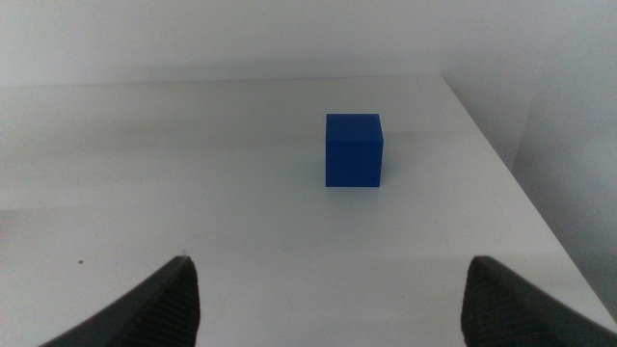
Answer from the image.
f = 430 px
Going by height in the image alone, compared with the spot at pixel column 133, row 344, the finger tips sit higher.
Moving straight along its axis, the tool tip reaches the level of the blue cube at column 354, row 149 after 10.0in.
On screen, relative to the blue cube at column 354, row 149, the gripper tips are lower.
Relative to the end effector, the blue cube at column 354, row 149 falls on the right.
